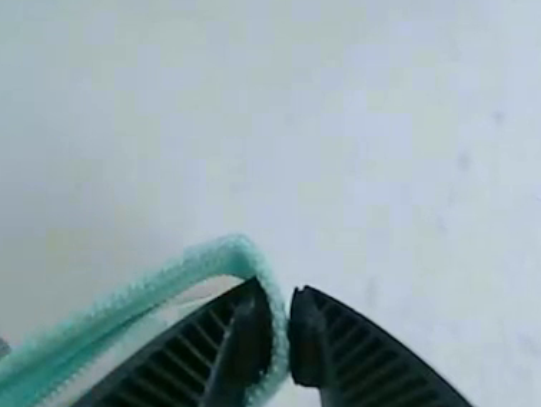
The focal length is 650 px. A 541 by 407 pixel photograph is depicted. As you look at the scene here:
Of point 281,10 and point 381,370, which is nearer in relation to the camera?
point 381,370

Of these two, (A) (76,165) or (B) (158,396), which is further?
(A) (76,165)

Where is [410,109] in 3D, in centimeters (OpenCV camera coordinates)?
(7.3, -4.9, 33.7)

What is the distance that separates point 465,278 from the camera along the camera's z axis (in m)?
0.309

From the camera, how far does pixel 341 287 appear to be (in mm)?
314

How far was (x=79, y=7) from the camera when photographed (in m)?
0.374

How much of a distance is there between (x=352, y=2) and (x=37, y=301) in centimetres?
22.9

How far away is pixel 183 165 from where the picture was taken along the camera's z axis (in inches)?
13.39

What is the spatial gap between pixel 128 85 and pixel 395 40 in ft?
0.485

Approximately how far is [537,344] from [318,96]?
0.163m

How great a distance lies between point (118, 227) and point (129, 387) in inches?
9.49

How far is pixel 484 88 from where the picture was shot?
33.7 centimetres

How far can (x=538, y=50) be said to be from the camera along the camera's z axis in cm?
34.1

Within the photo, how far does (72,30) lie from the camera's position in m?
0.371

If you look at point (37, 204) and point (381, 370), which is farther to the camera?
point (37, 204)

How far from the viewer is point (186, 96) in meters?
0.352

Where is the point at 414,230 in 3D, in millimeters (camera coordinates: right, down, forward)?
(71, 13, 319)

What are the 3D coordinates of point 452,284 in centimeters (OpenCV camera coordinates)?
(8.7, 3.9, 30.9)

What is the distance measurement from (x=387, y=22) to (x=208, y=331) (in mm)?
277

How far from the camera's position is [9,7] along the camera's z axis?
379mm

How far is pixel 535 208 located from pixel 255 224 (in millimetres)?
139
